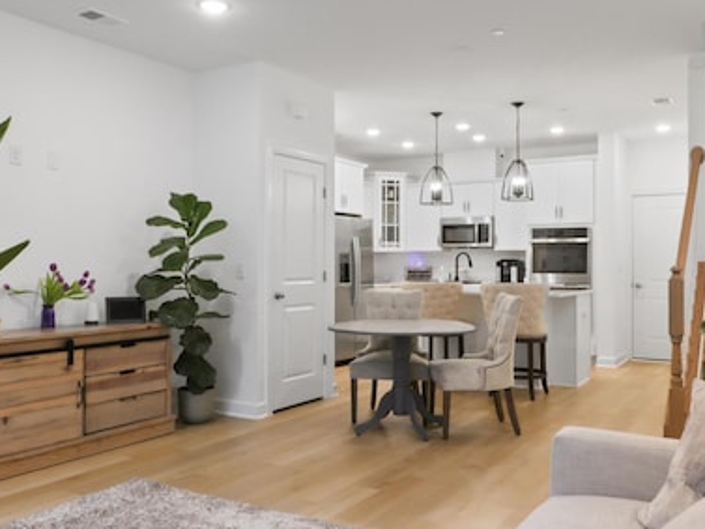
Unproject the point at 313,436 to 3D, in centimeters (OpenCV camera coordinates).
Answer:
(-27, 119, 478)

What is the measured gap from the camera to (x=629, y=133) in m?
8.26

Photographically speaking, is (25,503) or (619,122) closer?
(25,503)

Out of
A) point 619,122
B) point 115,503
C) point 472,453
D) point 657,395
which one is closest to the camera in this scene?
point 115,503

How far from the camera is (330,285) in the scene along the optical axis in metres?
6.17

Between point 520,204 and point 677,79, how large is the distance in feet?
10.4

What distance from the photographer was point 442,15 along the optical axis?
175 inches

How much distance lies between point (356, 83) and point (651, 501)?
476cm

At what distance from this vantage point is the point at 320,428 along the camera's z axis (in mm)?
4984

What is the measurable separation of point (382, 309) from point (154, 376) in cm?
180

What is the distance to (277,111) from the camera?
561cm

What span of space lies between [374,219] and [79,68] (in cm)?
509

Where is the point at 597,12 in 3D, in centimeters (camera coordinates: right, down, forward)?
(153, -157, 435)

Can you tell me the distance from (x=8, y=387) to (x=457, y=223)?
6.37m

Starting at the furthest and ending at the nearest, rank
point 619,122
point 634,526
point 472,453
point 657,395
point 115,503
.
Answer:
1. point 619,122
2. point 657,395
3. point 472,453
4. point 115,503
5. point 634,526

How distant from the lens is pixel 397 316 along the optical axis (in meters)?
5.49

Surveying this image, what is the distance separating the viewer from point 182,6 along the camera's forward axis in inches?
169

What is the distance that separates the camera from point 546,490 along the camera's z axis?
3585mm

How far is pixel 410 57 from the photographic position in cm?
529

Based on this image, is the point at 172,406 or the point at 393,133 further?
the point at 393,133

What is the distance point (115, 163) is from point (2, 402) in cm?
197

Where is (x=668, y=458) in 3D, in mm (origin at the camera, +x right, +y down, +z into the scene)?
(972, 598, 2093)

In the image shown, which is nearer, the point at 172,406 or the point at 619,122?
the point at 172,406
